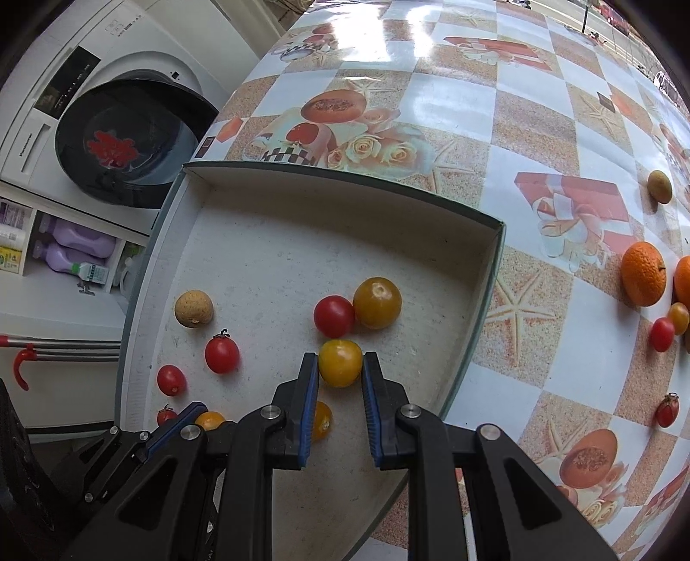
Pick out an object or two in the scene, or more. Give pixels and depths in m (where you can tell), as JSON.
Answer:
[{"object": "red tomato", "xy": [333, 316], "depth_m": 0.119}, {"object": "brown fruit", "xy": [660, 187]}, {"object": "yellow tomato", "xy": [340, 361], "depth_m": 0.111}]

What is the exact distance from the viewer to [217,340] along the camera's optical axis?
0.138m

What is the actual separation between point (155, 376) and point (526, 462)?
248mm

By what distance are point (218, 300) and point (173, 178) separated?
66.0 centimetres

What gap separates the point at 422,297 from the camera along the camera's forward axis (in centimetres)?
12.6

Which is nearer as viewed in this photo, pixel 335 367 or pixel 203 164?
pixel 335 367

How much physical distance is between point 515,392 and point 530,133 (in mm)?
160

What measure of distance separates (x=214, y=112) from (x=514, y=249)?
1.648ft

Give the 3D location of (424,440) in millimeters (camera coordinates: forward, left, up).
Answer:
(63, -24, -41)

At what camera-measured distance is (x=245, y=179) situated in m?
0.151

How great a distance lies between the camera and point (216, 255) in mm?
171

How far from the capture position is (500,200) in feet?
0.394

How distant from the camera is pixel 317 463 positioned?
0.417 ft

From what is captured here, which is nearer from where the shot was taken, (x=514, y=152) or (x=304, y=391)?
(x=304, y=391)

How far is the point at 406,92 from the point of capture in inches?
5.76

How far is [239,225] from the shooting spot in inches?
6.61

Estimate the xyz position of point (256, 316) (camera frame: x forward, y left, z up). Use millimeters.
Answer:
(152, 49, -13)

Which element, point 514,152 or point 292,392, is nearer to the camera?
point 292,392
